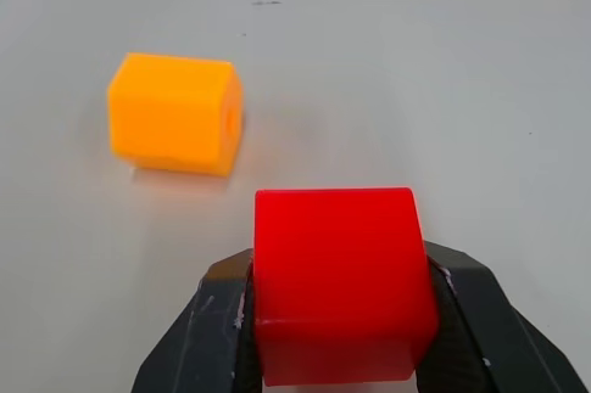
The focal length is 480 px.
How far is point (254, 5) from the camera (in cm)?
21.5
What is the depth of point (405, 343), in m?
0.075
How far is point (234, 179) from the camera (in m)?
0.145
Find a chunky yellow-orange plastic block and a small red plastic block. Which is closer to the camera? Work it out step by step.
Chunky yellow-orange plastic block: at (176, 106), depth ≈ 12.3 cm
Small red plastic block: at (346, 307), depth ≈ 7.3 cm
Compare the depths: 7.3 < 12.3
Closer to the camera: small red plastic block
